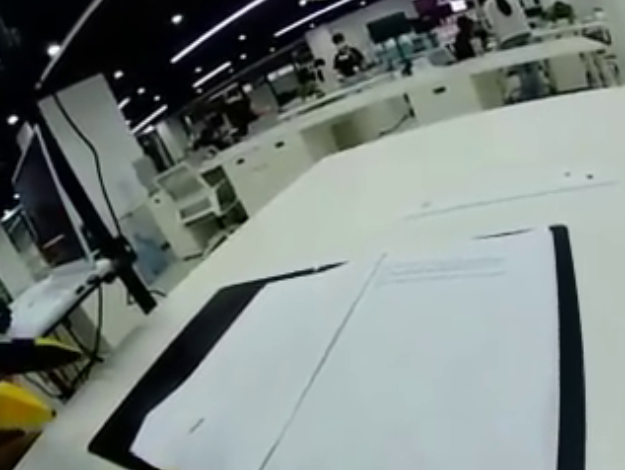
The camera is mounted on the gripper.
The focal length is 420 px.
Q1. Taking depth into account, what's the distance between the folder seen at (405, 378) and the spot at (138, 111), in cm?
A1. 610

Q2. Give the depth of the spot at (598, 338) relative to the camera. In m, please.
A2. 0.23

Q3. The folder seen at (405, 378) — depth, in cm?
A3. 27

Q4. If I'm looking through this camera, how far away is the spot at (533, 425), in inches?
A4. 7

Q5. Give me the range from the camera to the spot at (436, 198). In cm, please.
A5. 57

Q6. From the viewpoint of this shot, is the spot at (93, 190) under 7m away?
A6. yes

